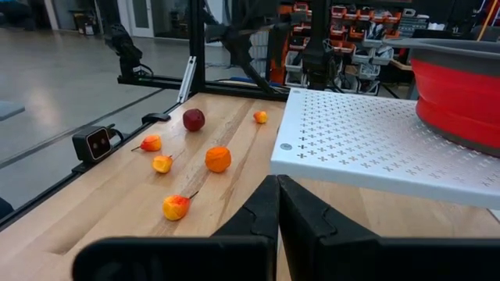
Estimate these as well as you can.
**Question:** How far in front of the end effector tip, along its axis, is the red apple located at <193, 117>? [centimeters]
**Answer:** 41.8

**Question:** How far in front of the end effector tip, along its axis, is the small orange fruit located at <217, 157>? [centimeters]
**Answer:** 26.6

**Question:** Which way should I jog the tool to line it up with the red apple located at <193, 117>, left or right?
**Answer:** left

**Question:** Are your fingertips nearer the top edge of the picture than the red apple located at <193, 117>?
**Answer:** no

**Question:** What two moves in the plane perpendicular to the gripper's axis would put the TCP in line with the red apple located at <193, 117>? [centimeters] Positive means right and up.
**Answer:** [-13.3, -8.3]

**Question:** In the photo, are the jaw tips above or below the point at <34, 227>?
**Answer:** above

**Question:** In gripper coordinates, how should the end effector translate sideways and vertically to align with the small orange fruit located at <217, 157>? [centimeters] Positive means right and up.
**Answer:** [-6.4, -10.6]

